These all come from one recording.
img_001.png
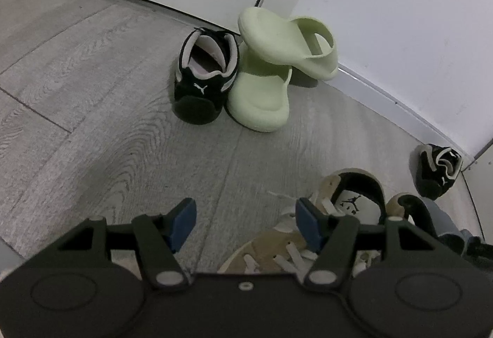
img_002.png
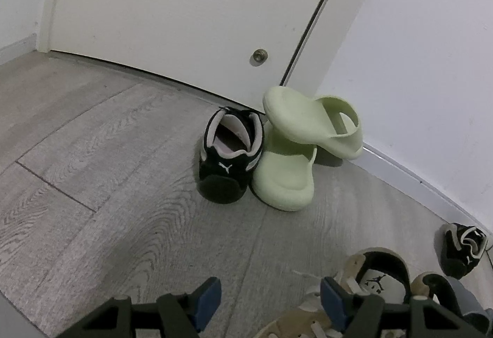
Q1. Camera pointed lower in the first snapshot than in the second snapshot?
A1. Yes.

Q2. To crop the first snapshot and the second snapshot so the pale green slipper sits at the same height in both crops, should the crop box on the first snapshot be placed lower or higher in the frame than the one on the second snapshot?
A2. Higher.

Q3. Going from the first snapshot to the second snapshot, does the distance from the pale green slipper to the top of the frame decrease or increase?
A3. Increase.

